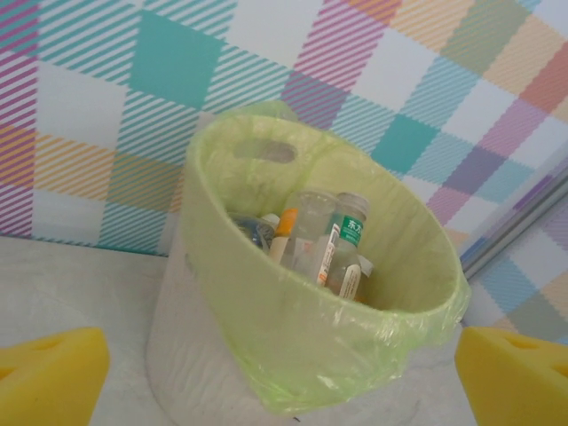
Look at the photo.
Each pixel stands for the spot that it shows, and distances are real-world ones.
est. distance the spot at pixel (86, 64) to the spot at pixel (281, 234): 28.4 cm.
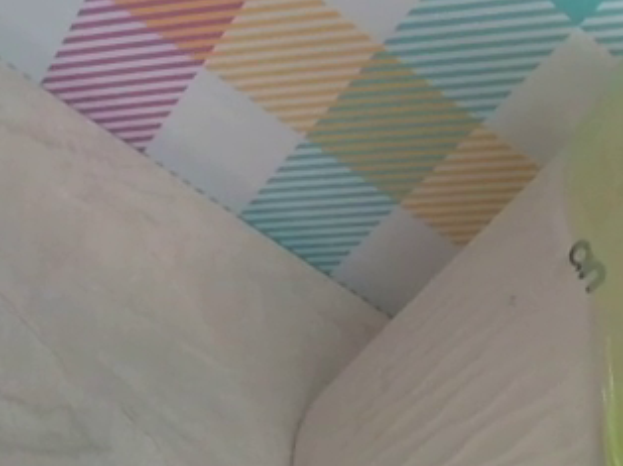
est. distance the spot at pixel (377, 258) to the spot at pixel (562, 213): 28.8 cm.
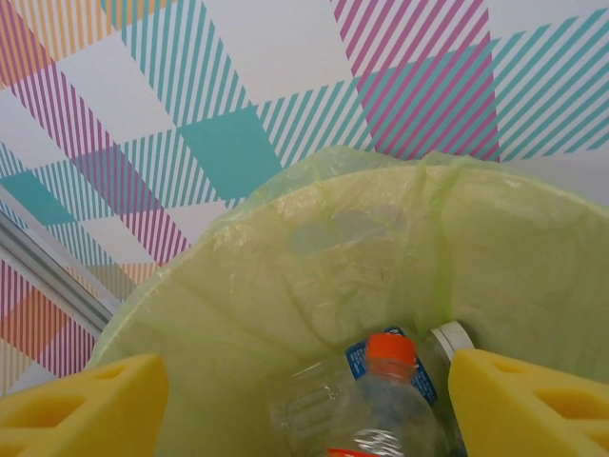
est. distance the spot at pixel (445, 201) to the spot at pixel (394, 134): 8.4 cm.
